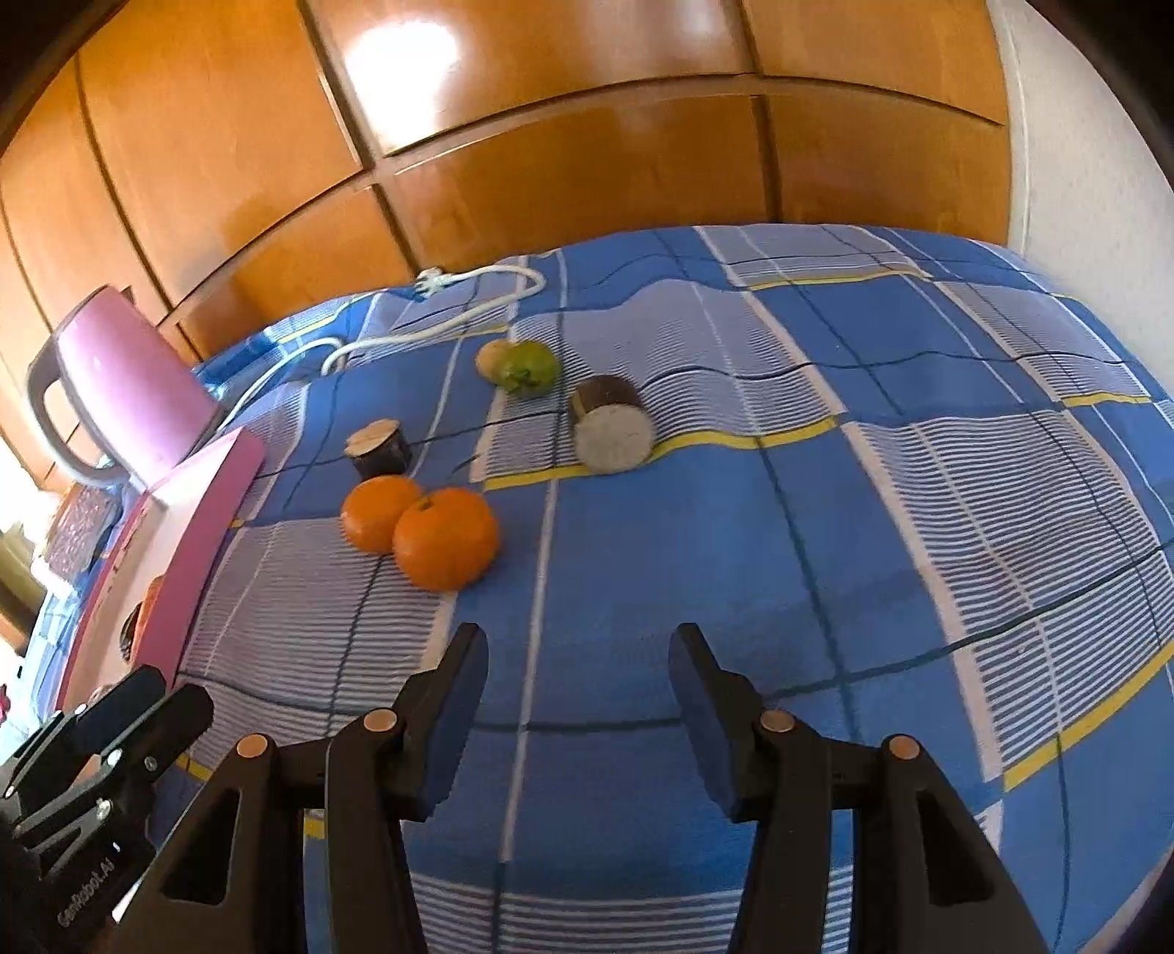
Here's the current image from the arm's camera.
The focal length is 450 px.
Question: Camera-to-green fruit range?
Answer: Approximately 22 cm

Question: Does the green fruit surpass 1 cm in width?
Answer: Yes

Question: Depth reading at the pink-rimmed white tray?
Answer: Approximately 22 cm

